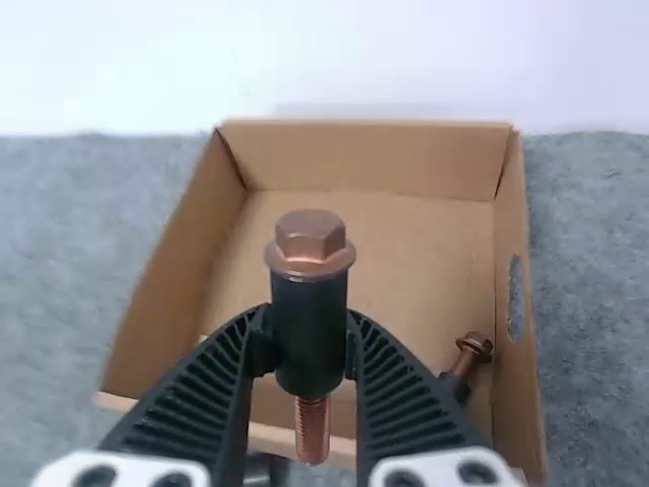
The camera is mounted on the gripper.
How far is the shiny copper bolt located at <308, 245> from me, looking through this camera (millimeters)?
98 mm

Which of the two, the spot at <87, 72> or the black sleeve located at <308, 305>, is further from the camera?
the spot at <87, 72>

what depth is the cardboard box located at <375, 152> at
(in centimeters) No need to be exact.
30 cm

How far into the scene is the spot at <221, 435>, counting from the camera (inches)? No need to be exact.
3 in

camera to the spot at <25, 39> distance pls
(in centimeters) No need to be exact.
34 cm

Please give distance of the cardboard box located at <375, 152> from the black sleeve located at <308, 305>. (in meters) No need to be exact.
0.22 m

